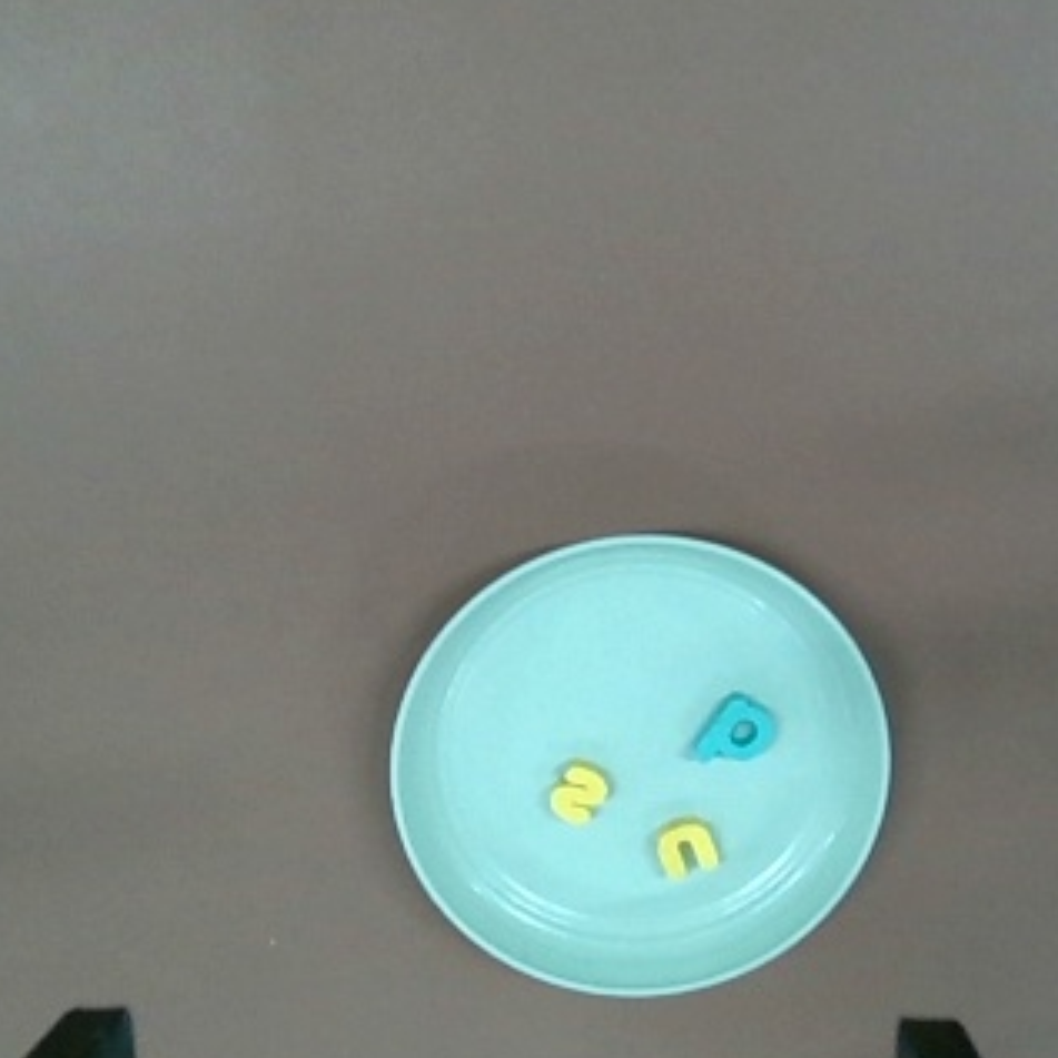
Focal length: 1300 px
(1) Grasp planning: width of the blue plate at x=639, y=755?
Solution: 198 mm
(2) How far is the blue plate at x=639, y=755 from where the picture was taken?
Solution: 533 mm
